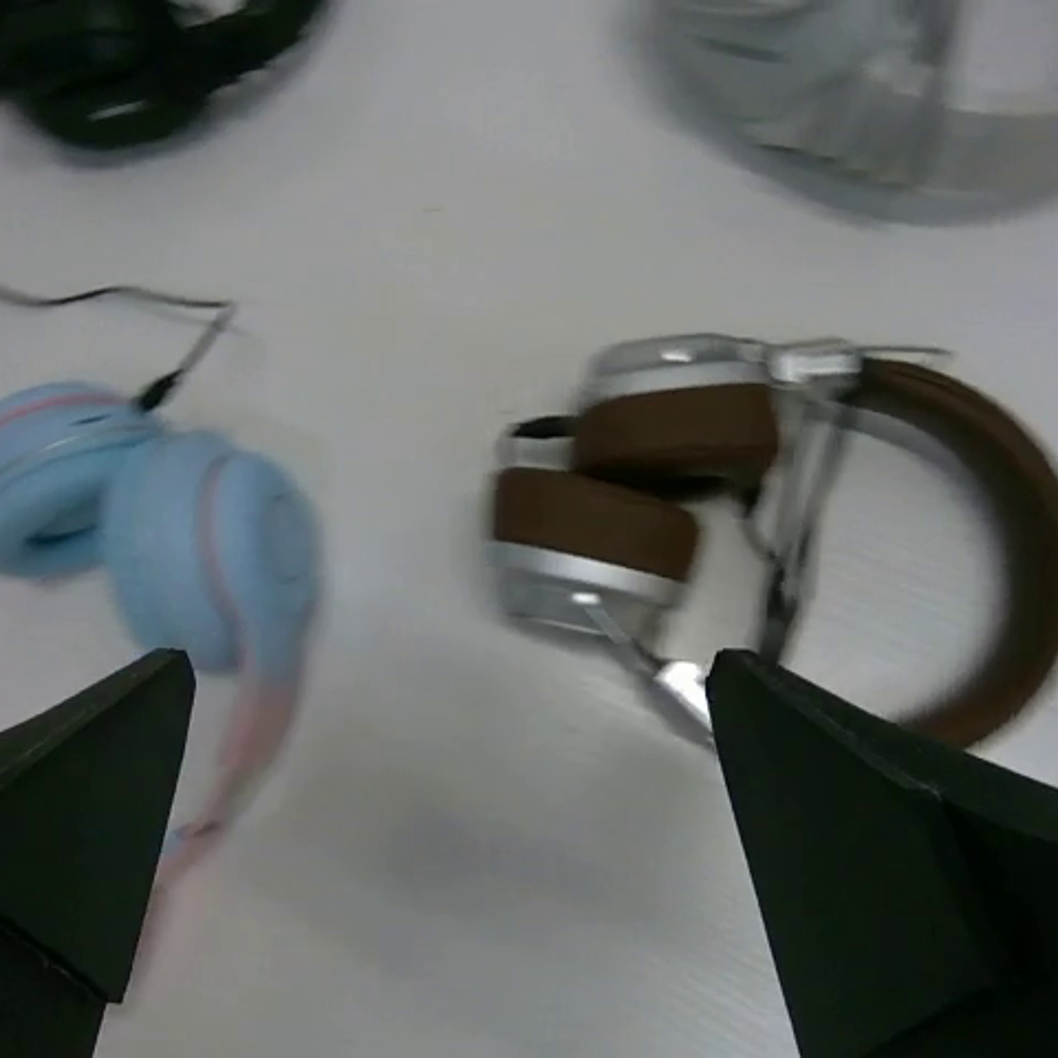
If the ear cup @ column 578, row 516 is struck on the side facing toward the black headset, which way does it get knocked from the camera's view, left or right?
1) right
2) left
1
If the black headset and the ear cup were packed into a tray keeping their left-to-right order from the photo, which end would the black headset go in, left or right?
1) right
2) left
2
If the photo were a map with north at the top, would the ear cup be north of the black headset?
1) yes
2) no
2
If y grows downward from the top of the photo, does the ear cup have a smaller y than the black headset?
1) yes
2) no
2
